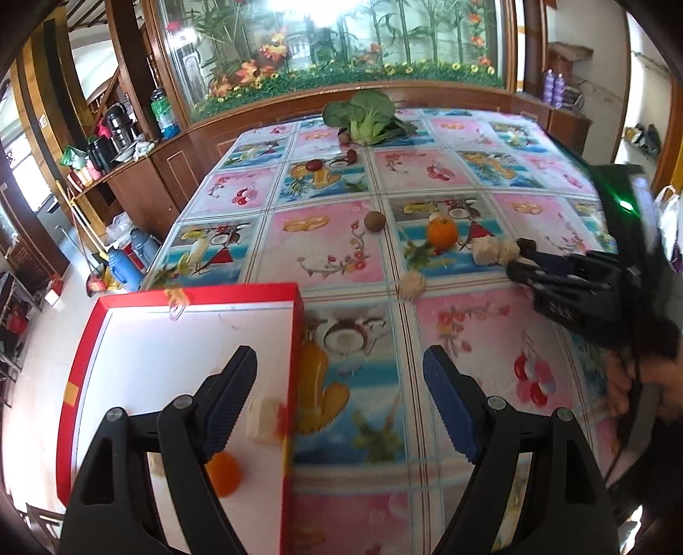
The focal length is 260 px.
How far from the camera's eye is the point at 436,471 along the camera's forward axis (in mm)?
125

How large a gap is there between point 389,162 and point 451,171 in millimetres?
96

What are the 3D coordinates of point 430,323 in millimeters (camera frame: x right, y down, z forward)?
(73, 33, 199)

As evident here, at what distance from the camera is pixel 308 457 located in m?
0.144

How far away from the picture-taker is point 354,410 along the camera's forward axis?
16.4 centimetres

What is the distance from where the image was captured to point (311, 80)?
1.006 m

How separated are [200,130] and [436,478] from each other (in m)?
1.527

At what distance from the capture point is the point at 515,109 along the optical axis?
0.966 meters

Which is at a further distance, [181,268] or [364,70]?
[364,70]

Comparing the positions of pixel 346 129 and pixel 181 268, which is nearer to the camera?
pixel 181 268

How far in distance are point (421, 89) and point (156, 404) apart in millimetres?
1424

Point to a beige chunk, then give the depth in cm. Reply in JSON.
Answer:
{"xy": [263, 421], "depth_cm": 13.4}

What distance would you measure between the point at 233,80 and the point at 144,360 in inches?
53.15

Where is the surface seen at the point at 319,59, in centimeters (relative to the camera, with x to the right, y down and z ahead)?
(-9.1, -108.2, 94.3)

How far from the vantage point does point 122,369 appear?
18.6 cm

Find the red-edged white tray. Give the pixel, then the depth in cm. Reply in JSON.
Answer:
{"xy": [197, 295], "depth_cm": 20.9}

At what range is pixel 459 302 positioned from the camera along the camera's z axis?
0.678 ft

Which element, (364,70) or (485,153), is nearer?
(485,153)

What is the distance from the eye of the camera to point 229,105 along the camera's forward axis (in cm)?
103.0
